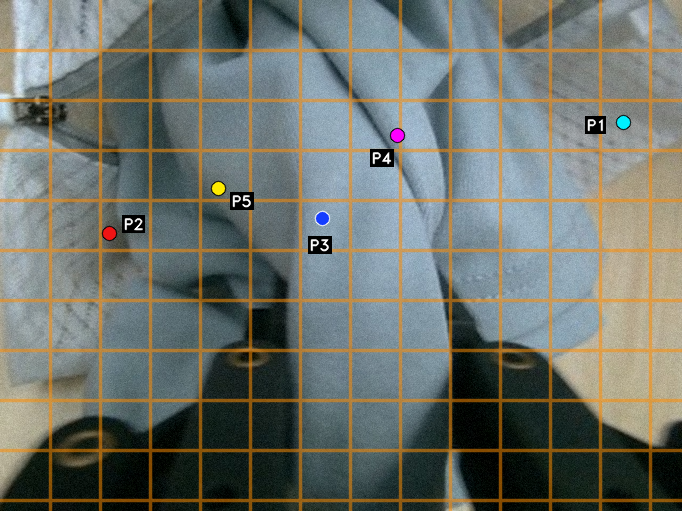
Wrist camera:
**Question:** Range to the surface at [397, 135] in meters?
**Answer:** 0.090 meters

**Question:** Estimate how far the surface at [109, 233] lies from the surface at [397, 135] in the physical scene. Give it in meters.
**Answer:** 0.084 meters

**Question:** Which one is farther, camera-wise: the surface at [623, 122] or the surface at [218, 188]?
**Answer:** the surface at [623, 122]

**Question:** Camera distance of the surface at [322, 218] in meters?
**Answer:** 0.081 meters

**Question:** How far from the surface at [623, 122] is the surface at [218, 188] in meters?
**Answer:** 0.173 meters

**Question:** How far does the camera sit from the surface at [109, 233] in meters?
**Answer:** 0.124 meters

